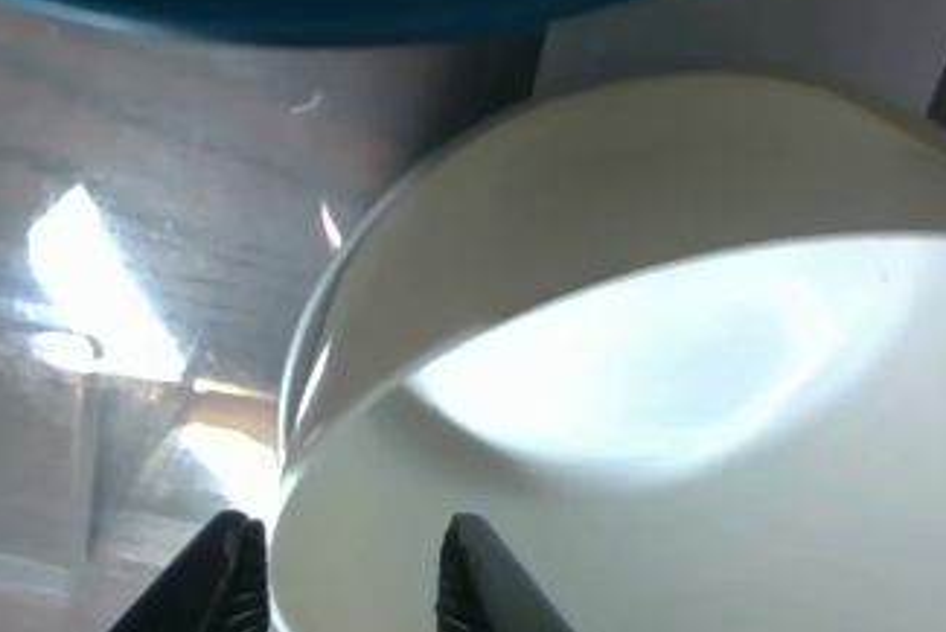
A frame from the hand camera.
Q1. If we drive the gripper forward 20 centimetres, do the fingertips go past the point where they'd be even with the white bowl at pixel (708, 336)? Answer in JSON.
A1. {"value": true}

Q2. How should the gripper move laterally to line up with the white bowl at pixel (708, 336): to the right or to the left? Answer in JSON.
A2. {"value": "right"}

